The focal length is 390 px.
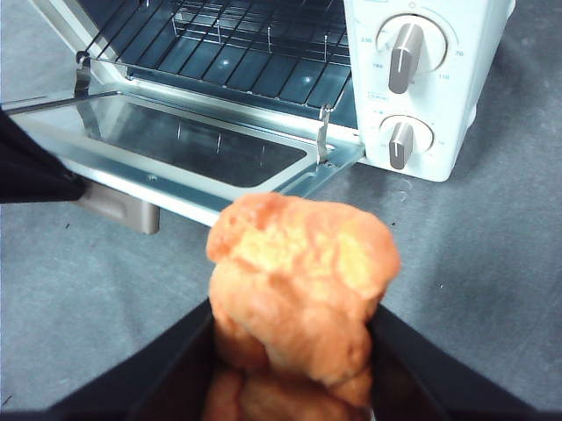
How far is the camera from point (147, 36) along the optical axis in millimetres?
429

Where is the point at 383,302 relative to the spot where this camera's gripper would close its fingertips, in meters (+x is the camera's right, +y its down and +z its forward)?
(0.071, 0.041, 0.177)

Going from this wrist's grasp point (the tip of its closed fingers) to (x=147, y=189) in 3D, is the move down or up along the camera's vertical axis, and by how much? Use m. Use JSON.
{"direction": "up", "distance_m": 0.040}

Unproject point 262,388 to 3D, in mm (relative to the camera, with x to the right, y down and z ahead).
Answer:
(-6, 43, 96)

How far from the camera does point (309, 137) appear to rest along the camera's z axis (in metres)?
0.34

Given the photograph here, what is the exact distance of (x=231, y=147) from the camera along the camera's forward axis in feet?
0.93

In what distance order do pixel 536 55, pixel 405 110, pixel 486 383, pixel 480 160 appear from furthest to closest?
1. pixel 536 55
2. pixel 480 160
3. pixel 405 110
4. pixel 486 383

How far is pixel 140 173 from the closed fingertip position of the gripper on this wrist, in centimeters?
13.8

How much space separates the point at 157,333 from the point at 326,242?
27.5cm

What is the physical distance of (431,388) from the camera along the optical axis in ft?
0.24

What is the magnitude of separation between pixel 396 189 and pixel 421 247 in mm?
56

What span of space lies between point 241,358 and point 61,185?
0.15 m

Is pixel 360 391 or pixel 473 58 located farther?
pixel 473 58

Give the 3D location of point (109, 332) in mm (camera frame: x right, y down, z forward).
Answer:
(-152, 106, 339)

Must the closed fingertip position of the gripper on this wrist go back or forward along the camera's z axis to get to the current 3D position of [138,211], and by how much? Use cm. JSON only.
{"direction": "forward", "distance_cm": 9.2}

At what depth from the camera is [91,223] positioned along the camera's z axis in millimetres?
399

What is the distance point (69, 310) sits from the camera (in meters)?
0.36

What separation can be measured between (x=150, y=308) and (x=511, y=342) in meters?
0.28

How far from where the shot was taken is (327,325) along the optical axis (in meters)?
0.09

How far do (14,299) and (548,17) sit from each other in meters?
0.58

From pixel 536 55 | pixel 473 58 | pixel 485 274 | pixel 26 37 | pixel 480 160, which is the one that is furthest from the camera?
pixel 26 37

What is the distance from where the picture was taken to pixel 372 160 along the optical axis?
315 mm

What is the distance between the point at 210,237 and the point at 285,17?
0.39 m

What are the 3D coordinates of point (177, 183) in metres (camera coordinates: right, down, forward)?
(-0.060, -0.014, 0.215)

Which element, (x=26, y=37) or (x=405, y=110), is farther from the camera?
(x=26, y=37)

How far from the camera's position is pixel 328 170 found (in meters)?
0.26

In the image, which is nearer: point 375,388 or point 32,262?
point 375,388
